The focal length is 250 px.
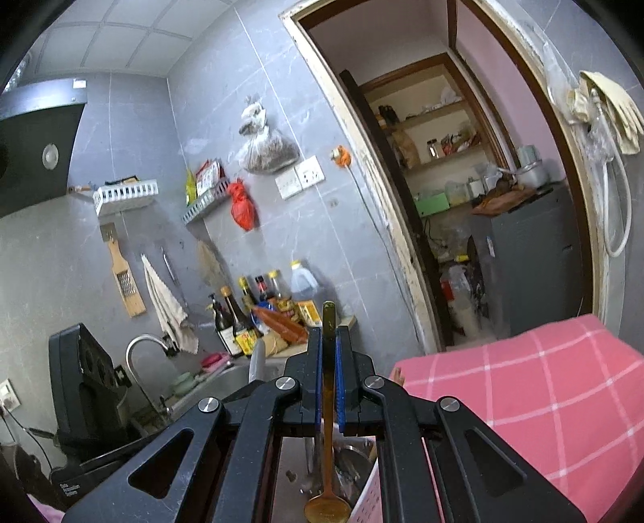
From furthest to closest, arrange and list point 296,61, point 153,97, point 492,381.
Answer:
point 153,97, point 296,61, point 492,381

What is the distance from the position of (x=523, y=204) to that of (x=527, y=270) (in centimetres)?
30.1

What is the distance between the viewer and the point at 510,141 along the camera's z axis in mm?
1142

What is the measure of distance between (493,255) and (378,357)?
72.2 cm

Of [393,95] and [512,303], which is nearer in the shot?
[512,303]

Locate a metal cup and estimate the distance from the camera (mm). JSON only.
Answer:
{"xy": [354, 462], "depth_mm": 168}

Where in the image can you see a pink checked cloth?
(523, 393)

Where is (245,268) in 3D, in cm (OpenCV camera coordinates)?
(-32.8, -1.5, 101.1)

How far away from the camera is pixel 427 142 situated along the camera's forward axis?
164.7 centimetres

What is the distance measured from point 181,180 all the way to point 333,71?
0.805 meters

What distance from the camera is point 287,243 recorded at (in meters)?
0.880

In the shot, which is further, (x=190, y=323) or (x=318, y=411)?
(x=190, y=323)

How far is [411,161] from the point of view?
5.667 feet

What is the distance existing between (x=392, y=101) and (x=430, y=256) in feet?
4.360

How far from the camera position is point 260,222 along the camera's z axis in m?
0.901

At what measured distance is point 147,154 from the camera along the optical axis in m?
0.804

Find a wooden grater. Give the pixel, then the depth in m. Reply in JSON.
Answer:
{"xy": [125, 277], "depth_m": 0.664}

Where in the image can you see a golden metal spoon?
(328, 483)

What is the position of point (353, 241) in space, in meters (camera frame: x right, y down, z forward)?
(0.092, -0.098, 0.778)

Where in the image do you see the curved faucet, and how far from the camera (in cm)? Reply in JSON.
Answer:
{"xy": [129, 359], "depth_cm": 50.6}

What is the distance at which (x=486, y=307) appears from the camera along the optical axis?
4.730ft

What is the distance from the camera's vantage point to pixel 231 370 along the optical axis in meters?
0.802
